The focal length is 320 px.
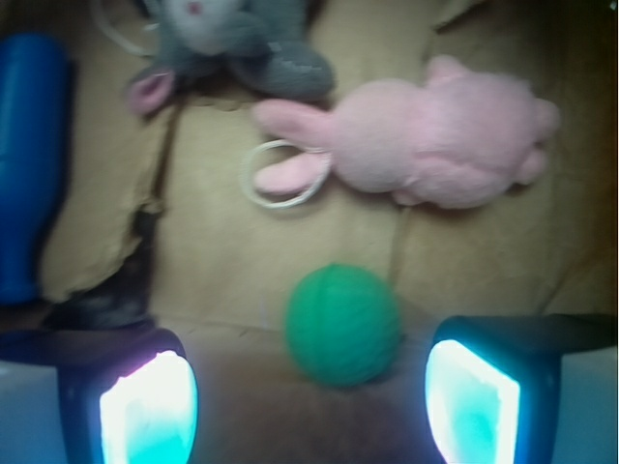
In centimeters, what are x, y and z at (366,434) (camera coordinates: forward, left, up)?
(11.5, -2.7, -7.4)

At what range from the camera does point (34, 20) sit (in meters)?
0.146

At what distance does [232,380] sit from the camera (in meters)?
0.122

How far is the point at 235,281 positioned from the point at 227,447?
2.50 inches

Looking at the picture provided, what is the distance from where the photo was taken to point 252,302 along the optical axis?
0.418ft

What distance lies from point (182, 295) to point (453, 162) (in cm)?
11.0

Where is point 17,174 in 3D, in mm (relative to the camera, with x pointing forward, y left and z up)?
(119, 111, 25)

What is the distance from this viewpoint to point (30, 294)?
0.126 meters

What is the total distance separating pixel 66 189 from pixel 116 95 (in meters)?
0.048

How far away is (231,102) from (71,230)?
0.089m

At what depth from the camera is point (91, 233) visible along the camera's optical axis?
0.434 feet

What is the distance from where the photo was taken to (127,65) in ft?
0.461

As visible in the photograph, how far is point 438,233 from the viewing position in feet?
0.399

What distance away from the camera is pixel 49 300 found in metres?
0.130

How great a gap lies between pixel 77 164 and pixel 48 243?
0.037m

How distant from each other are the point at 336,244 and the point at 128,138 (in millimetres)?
101

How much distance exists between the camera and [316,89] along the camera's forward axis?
4.31 inches

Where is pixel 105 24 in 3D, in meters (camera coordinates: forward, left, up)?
(0.144, 0.091, 0.103)
